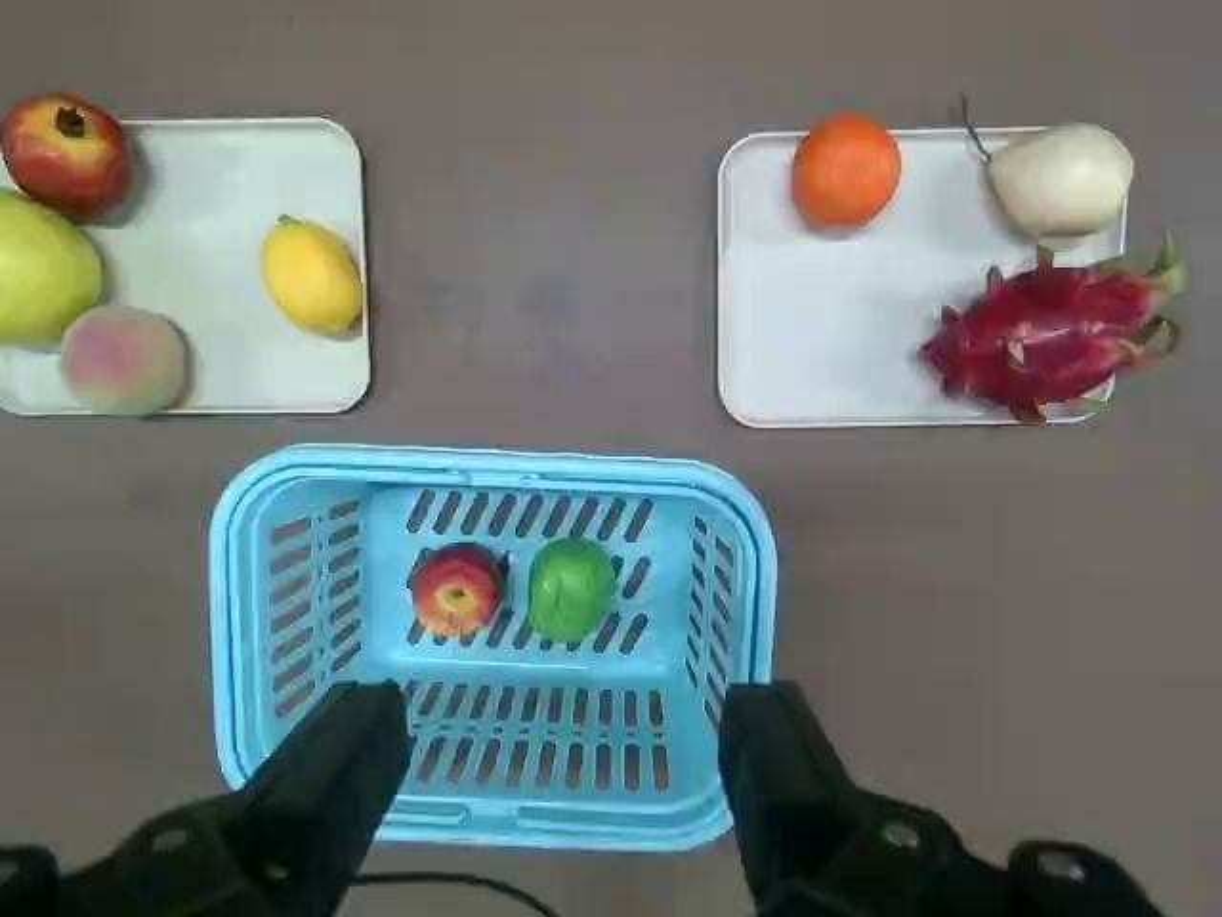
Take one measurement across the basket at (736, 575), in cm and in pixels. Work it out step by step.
Actual span ≈ 32.3 cm
Edge pixels: (210, 635), (772, 661)
Span in the image = √((772 − 210)² + (661 − 635)²) = 563 px
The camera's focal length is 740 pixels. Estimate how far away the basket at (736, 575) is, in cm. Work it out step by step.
Depth = focal length × actual span / span in the image = 740 × 32.3 / 563 = 42.5 cm
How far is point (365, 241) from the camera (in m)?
0.567
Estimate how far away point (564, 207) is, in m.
0.563
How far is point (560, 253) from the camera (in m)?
0.568
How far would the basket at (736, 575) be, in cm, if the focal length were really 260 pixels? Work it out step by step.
Depth = focal length × actual span / span in the image = 260 × 32.3 / 563 = 14.9 cm
